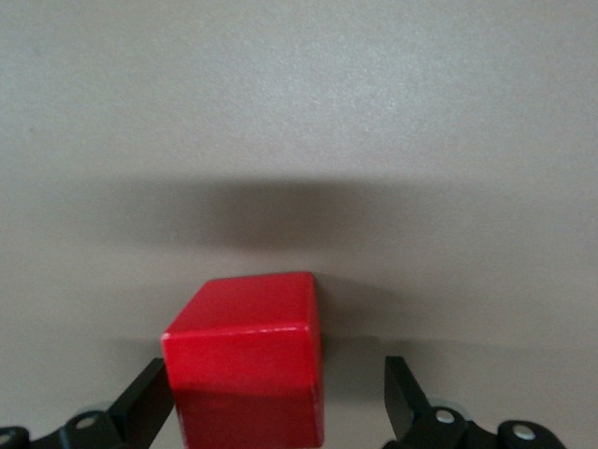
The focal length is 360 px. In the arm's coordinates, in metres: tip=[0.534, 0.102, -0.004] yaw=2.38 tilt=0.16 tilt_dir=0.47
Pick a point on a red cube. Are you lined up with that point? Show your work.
Red cube: pixel (245, 372)
Where the gripper would land: (279, 365)
Error right in the picture ≈ -0.005 m
Error up in the picture ≈ 0.027 m
Picture right, in the arm's axes = (cos(yaw), sin(yaw)) = (cos(2.38), sin(2.38)) = (-0.724, 0.690)
Picture up, in the arm's axes = (-sin(yaw), cos(yaw)) = (-0.690, -0.724)
Move = error right · picture right + error up · picture up = -0.005 · (-0.724, 0.690) + 0.027 · (-0.690, -0.724) = (-0.015, -0.023) m
Target = tip + move = (0.534, 0.102) + (-0.015, -0.023) = (0.519, 0.079) m
Distance to move = √((-0.015)² + (-0.023)²) = 0.027 m
Lined up (within 0.02 m)? 0.027 ≥ 0.02, so no
